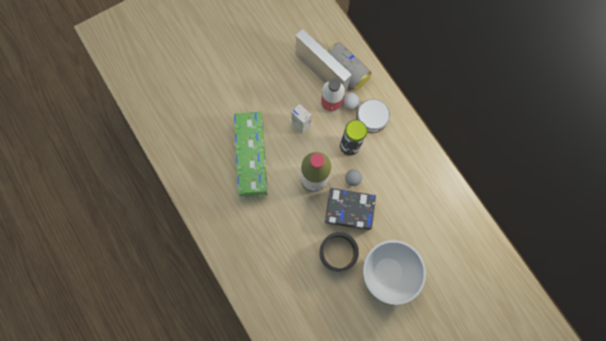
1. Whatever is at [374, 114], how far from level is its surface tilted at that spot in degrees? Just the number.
0
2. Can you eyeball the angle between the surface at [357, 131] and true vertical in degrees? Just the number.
90
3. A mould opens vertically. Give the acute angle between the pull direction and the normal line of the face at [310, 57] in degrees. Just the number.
90
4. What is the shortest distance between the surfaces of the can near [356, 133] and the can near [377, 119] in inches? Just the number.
1
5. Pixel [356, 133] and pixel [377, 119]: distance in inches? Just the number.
5
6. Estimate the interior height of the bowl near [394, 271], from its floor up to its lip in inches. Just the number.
3
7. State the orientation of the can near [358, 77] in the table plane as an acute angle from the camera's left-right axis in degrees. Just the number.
46
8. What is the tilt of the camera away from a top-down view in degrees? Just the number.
14
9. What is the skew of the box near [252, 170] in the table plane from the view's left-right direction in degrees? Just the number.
85
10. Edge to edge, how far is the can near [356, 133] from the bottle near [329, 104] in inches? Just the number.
3
